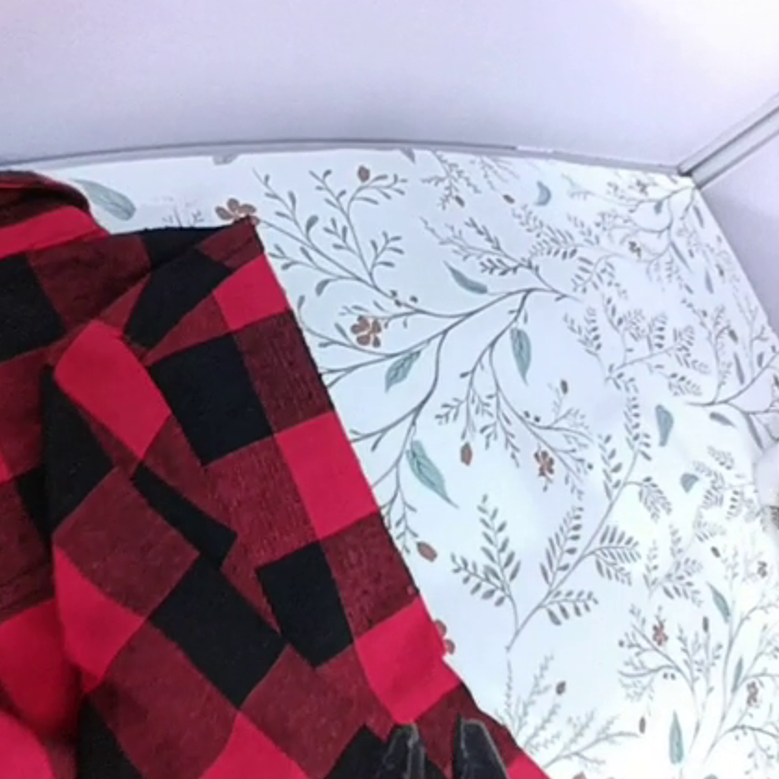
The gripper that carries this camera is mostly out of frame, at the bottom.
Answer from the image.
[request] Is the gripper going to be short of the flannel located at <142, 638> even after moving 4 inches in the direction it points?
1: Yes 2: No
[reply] 2
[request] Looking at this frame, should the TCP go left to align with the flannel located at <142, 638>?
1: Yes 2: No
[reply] 1
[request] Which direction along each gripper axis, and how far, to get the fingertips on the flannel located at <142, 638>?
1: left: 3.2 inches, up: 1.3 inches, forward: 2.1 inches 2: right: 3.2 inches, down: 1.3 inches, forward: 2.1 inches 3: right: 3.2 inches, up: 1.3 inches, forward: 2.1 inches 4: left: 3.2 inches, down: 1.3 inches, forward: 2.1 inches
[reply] 4
